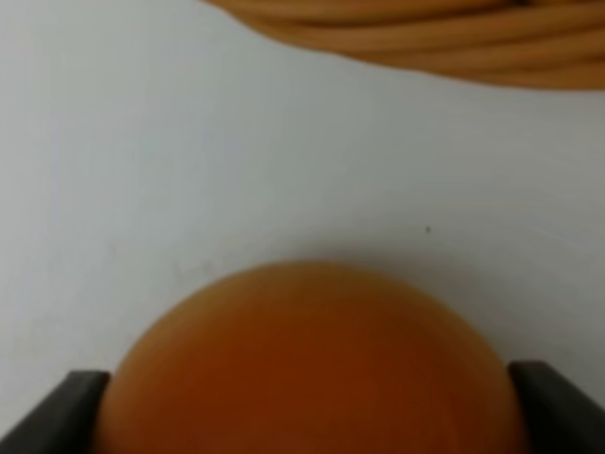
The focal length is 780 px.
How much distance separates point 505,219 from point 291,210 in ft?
0.127

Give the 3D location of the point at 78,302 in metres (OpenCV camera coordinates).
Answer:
(-0.041, 0.014, 0.145)

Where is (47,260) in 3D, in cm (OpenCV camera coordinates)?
(-4.7, 0.6, 14.6)

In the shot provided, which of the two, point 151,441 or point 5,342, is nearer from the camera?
point 151,441

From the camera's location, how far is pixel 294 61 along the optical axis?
0.147 metres

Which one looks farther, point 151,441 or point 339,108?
point 339,108

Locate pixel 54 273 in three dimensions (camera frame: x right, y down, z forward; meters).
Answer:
(-0.046, 0.009, 0.145)

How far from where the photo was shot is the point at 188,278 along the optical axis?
145 millimetres

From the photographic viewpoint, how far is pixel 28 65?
0.149 m

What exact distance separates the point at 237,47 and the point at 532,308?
7.2 cm

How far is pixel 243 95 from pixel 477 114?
4.4 cm

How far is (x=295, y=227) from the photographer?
145mm

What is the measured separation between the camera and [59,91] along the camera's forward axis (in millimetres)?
148

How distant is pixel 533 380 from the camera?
0.121 metres

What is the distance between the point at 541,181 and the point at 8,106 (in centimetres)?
10.0

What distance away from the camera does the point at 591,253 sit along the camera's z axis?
143 millimetres

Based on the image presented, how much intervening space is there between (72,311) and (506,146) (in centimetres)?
8.5

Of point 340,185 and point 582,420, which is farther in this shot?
point 340,185

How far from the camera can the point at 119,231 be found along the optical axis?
14.6cm

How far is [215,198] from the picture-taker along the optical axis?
146 mm

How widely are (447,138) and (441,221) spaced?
0.050 ft
